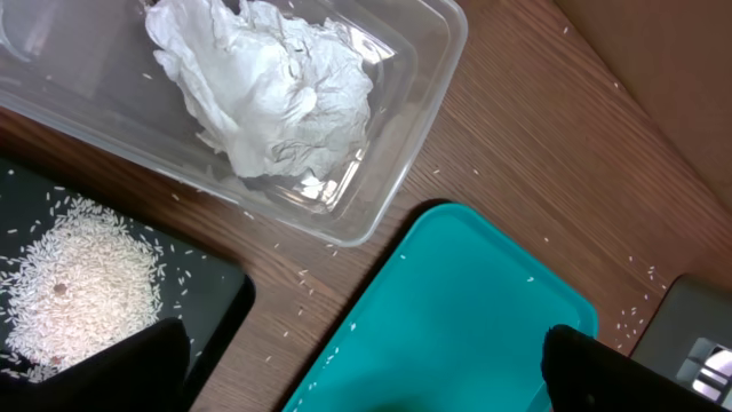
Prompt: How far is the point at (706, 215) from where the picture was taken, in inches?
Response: 20.1 inches

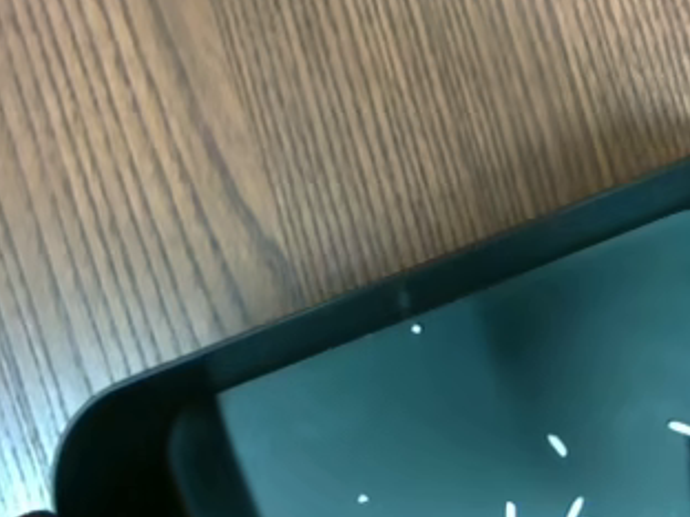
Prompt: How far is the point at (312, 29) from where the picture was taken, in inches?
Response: 7.9 inches

